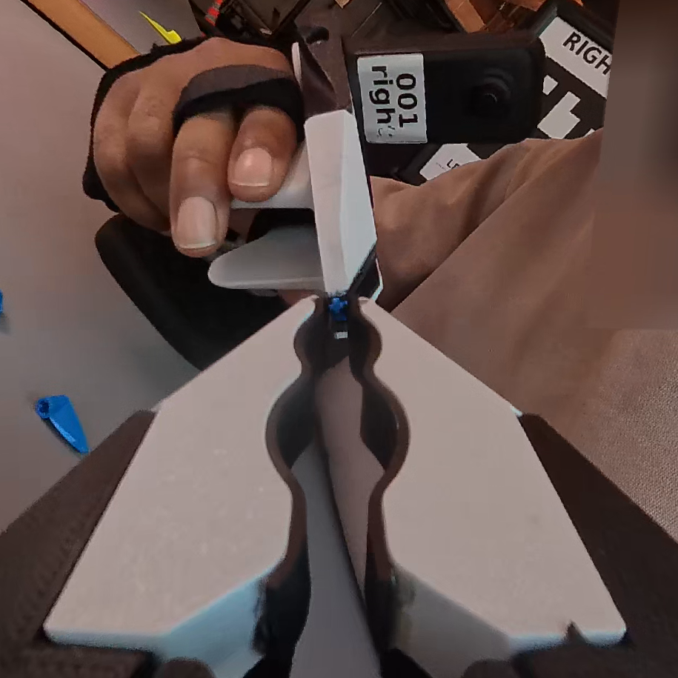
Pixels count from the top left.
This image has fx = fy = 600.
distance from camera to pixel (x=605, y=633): 6 cm
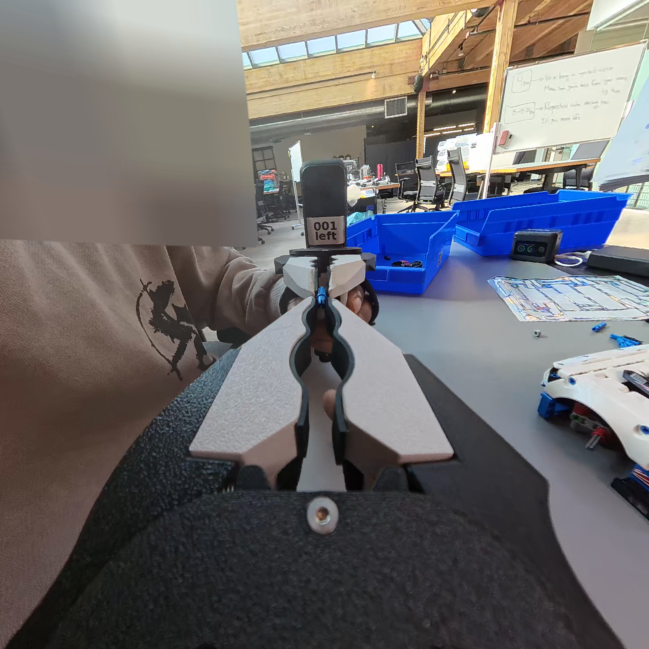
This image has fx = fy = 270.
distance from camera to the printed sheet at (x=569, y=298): 41 cm
